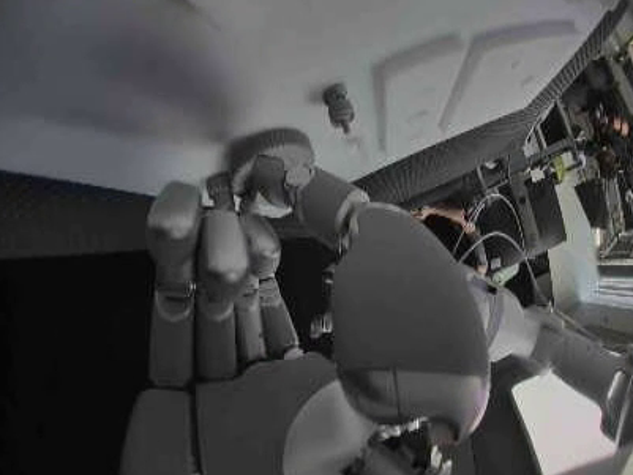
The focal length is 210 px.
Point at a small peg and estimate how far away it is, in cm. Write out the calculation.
Position in the image: (340, 103)
Edge pixels: (331, 86), (348, 133)
Apparent span = √((348 - 331)² + (133 - 86)²) = 50 px
Actual span ≈ 2.3 cm
Distance from the camera = focal length × actual span / apparent span = 210 × 2.3 / 50 = 9.7 cm
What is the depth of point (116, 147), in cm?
8.0
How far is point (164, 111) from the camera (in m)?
0.079
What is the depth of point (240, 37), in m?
0.063
